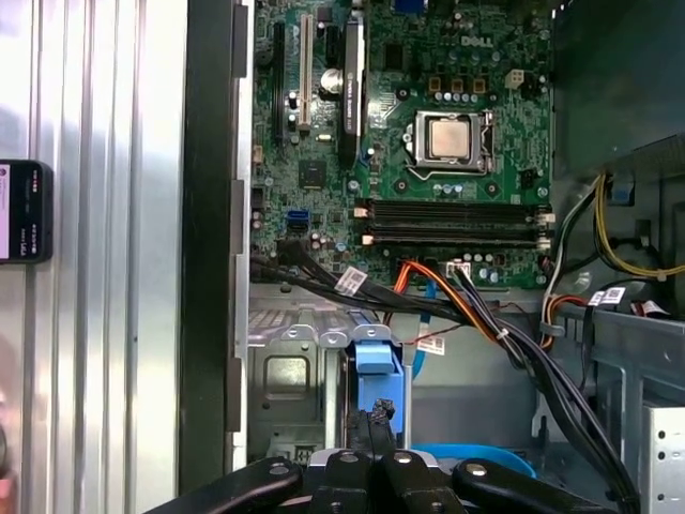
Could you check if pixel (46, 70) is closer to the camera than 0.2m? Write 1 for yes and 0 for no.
0

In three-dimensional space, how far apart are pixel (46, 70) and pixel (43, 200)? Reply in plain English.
The Euclidean distance from pixel (46, 70) to pixel (43, 200) measures 0.108m.

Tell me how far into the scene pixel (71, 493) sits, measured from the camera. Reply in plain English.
Relative to the camera, pixel (71, 493) sits at a depth of 0.339m.

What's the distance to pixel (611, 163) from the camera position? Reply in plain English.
The camera sees pixel (611, 163) at a depth of 0.299m.

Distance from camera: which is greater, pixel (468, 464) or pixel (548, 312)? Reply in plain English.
Of pixel (468, 464) and pixel (548, 312), the one farther from the camera is pixel (548, 312).

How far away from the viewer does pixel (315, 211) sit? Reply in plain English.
Pixel (315, 211) appears at a camera distance of 0.334m.

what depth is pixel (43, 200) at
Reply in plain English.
Pixel (43, 200) lies at roughly 0.324m from the camera.

